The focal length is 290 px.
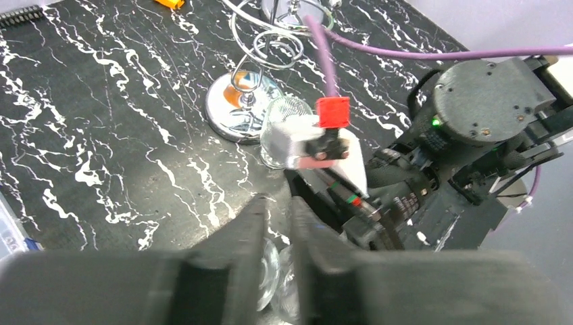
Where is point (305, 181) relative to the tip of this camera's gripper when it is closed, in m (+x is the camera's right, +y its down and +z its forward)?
(0.025, -0.004, 0.114)

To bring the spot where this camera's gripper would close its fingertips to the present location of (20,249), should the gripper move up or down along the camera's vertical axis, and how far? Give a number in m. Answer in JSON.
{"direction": "down", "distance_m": 0.079}

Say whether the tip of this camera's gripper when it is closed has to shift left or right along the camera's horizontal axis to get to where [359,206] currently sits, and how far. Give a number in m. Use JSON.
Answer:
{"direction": "right", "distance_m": 0.056}

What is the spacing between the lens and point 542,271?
505 mm

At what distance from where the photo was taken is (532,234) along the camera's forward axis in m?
0.534

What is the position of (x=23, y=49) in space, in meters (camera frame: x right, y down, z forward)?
(-0.437, -0.195, 0.489)

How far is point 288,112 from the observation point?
402mm

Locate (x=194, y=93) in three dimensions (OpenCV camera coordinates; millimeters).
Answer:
(-153, -127, 519)

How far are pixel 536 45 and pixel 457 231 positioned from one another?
0.484 metres

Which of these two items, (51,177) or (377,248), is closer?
(377,248)

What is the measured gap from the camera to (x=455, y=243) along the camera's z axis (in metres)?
0.492

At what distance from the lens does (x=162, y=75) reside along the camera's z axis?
52.2 centimetres

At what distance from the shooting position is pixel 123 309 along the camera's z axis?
0.099 feet

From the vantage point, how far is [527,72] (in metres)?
0.179

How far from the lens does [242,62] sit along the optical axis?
0.560 metres

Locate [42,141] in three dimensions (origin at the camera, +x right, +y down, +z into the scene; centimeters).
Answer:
(-35.5, -3.5, 43.0)

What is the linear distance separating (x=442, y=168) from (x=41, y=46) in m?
0.641

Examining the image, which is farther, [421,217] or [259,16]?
[259,16]

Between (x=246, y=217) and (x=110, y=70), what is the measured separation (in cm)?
52.2

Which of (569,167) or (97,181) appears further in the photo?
(569,167)

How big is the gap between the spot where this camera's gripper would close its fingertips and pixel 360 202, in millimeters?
80

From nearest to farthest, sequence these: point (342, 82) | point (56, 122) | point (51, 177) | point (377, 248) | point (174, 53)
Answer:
point (377, 248)
point (51, 177)
point (56, 122)
point (174, 53)
point (342, 82)

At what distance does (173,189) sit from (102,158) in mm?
119

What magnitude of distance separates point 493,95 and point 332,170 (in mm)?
111

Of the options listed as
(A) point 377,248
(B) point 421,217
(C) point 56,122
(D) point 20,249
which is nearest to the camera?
(A) point 377,248

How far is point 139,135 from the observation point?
0.465 metres

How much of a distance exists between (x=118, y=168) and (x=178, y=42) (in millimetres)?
277
